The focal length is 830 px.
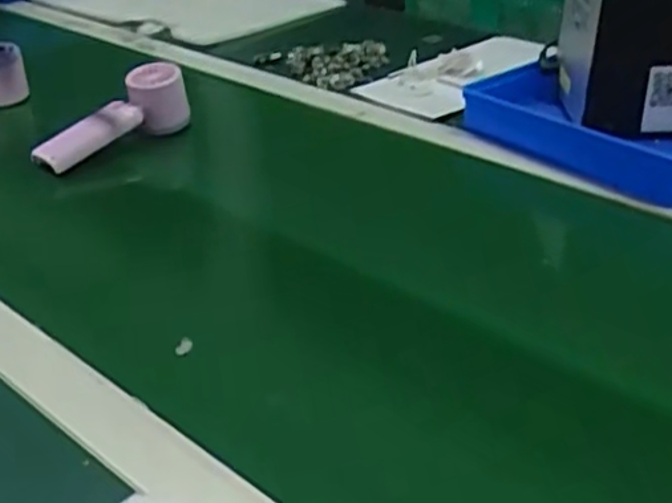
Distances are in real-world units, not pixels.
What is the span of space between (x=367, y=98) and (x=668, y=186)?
1.082 feet

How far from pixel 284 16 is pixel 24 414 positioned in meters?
0.842

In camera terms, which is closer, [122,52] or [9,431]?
[9,431]

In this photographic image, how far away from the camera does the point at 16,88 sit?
90.8 cm

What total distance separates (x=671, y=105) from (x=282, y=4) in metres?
0.609

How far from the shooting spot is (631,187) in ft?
2.256

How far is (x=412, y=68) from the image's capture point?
913mm

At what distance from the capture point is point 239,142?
852 millimetres

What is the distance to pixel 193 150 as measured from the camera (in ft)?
2.753

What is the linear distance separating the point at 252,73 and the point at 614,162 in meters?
0.421

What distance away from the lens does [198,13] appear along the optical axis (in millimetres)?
1110

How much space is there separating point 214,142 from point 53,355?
0.389 m

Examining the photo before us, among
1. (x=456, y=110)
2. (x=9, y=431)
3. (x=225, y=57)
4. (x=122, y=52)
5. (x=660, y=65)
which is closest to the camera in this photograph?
(x=9, y=431)

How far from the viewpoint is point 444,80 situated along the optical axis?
90.2 centimetres

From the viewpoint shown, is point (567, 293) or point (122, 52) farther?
point (122, 52)

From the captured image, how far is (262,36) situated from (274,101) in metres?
0.293

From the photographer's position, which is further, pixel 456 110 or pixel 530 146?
pixel 456 110

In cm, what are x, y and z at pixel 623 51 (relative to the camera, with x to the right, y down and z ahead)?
(24.9, -17.5, 73.6)

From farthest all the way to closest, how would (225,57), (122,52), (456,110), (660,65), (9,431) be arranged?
(122,52), (225,57), (456,110), (660,65), (9,431)

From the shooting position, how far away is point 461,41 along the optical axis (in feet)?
3.235

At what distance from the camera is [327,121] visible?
833mm

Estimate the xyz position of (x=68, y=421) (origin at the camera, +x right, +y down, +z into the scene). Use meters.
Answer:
(-0.150, 0.095, 0.459)

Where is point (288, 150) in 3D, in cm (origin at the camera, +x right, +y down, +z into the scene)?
(-5.0, -10.7, 86.8)
